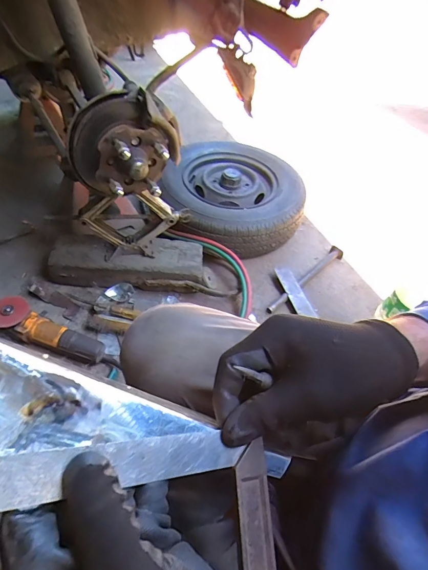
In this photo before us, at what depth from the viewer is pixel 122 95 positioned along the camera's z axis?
65.4cm

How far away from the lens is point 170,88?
6.224 feet

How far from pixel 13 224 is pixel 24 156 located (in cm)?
38.0

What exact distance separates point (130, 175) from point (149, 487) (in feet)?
1.94

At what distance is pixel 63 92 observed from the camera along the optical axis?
33.13 inches

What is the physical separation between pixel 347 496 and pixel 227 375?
149mm

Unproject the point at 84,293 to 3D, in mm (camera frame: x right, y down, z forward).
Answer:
(-378, 25, 1008)

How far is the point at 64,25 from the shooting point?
0.58 meters

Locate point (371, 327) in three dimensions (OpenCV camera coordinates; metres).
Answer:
(0.123, 0.033, 0.270)

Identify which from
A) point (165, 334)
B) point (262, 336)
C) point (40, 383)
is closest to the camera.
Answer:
point (40, 383)

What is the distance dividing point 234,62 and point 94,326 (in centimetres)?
76.9

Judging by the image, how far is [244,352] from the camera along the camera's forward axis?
0.26 meters

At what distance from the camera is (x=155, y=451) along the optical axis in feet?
0.74

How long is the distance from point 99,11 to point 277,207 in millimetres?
679

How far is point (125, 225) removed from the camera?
118.6 centimetres

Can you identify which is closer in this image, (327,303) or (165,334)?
(165,334)

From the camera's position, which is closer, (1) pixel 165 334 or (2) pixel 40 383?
(2) pixel 40 383

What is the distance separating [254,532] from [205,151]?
122.2 cm

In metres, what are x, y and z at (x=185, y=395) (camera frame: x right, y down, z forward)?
(-0.029, 0.111, 0.347)

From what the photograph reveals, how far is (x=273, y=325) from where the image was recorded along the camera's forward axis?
0.867 feet

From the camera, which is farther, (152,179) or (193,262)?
(193,262)

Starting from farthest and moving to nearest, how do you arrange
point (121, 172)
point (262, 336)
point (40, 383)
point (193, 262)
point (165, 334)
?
point (193, 262) → point (121, 172) → point (165, 334) → point (262, 336) → point (40, 383)

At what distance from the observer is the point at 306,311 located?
1.04 meters
